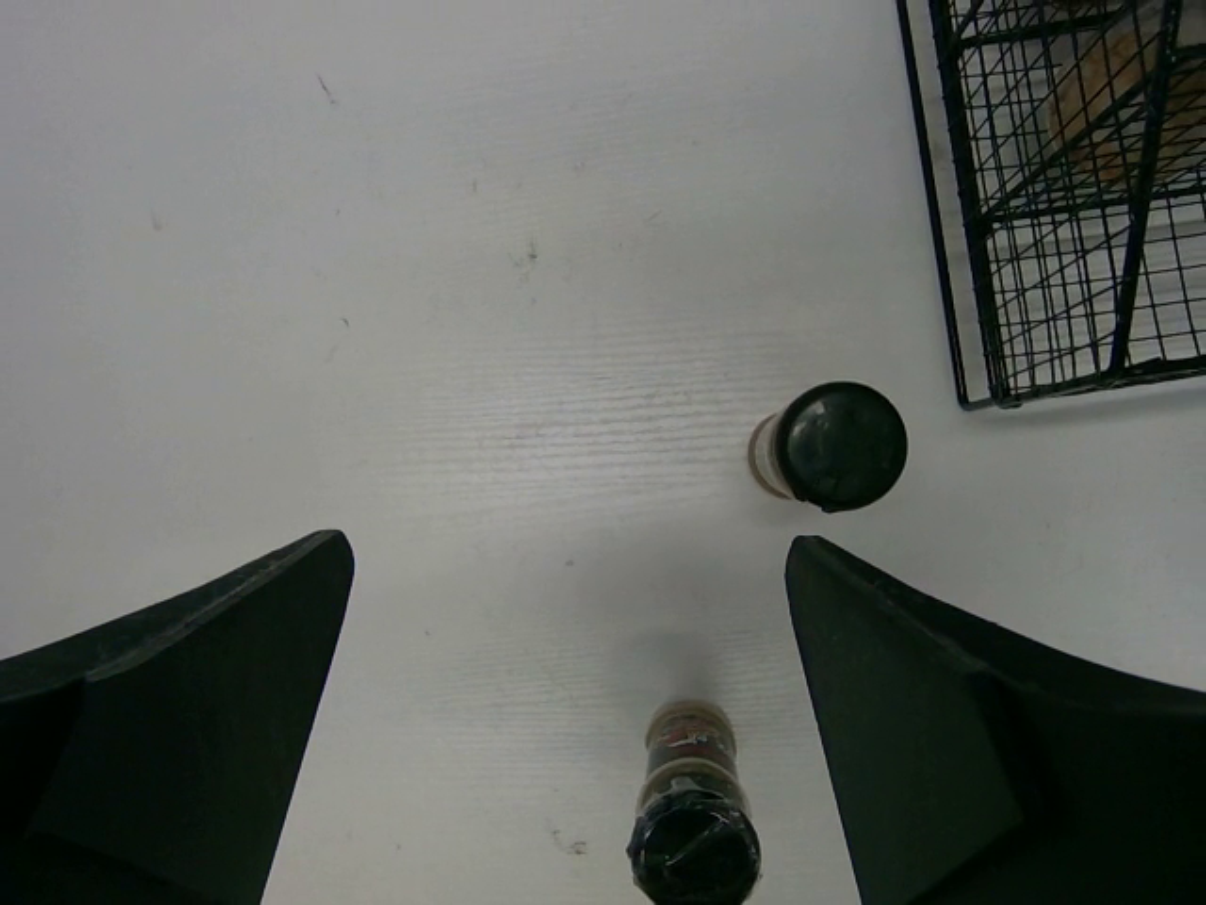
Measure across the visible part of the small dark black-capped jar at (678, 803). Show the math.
Real size ≈ 3.5 cm
Edge pixels: (639, 803), (747, 803)
Apparent size = 747 - 639 = 108 px
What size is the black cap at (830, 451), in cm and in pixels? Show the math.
Real size ≈ 3.9 cm
Edge pixels: (785, 474), (899, 417)
Apparent size = √((899 - 785)² + (474 - 417)²) = 127 px
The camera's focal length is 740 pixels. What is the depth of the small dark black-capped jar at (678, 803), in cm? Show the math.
Depth = focal length · real size / apparent size = 740 · 3.5 / 108 = 24.0 cm
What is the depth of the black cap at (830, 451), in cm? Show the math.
Depth = focal length · real size / apparent size = 740 · 3.9 / 127 = 22.7 cm
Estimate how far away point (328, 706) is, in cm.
34.7
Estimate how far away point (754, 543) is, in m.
0.331
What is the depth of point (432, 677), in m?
0.343
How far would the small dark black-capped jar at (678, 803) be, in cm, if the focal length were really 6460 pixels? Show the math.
Depth = focal length · real size / apparent size = 6460 · 3.5 / 108 = 209.4 cm
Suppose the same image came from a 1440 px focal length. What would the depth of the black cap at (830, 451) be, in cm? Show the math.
Depth = focal length · real size / apparent size = 1440 · 3.9 / 127 = 44.2 cm
